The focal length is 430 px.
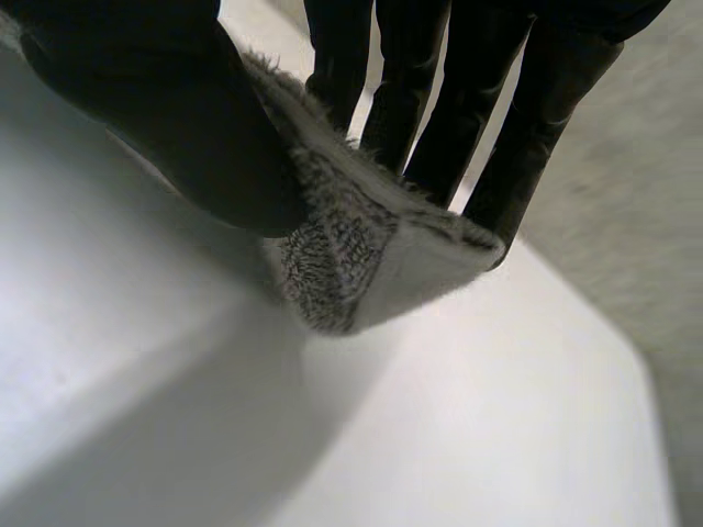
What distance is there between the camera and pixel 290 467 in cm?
25.3

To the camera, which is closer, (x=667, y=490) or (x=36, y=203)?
(x=36, y=203)

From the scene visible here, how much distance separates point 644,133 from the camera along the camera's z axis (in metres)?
0.545

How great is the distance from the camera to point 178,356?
0.835 feet

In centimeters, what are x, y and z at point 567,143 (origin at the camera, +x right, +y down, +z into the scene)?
(30.1, -16.0, 58.9)

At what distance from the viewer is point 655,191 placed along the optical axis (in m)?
0.560

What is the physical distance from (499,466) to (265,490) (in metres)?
0.203

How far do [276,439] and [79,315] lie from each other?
132 millimetres

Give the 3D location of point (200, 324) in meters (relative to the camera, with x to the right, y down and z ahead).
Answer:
(-0.092, 0.041, 0.271)

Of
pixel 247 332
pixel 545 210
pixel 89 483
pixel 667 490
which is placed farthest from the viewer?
pixel 545 210

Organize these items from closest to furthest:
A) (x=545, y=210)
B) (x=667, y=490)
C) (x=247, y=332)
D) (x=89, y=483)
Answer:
1. (x=89, y=483)
2. (x=247, y=332)
3. (x=667, y=490)
4. (x=545, y=210)

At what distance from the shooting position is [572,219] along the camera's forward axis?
2.024 ft

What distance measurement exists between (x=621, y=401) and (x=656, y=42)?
1.413 ft

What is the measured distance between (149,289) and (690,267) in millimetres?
650

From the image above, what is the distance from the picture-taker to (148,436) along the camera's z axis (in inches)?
8.84

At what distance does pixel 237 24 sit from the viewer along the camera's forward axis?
0.609m

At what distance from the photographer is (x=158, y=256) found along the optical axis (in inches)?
10.99

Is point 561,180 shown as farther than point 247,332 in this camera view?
Yes

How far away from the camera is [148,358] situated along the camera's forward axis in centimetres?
24.4

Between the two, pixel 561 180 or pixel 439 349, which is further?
pixel 561 180

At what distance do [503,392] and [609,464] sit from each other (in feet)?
0.448

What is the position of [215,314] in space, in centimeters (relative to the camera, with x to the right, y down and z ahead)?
(-8.6, 3.6, 28.1)

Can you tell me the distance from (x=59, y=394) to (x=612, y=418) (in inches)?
20.38
